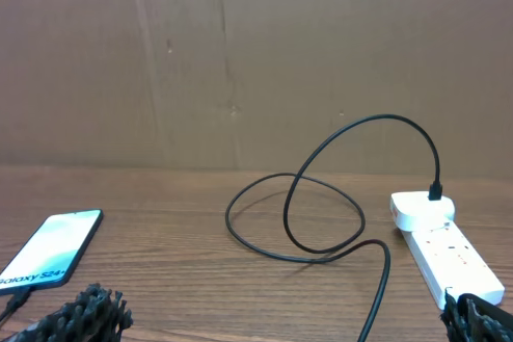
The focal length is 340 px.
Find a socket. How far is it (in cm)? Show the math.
Position in the image: (449, 255)
Edge pixels: (424, 280), (477, 254)
Size in pixels = √((477 − 424)² + (280 − 254)²) = 59 px
Physical size ≈ 6.5 cm
Depth = focal length × physical size / size in pixels = 340 × 6.5 / 59 = 37.5 cm
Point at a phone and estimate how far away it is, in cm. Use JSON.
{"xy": [45, 250], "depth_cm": 41.1}
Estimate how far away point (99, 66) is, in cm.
59.8
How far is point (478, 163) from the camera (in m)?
0.590
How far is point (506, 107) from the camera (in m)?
0.543
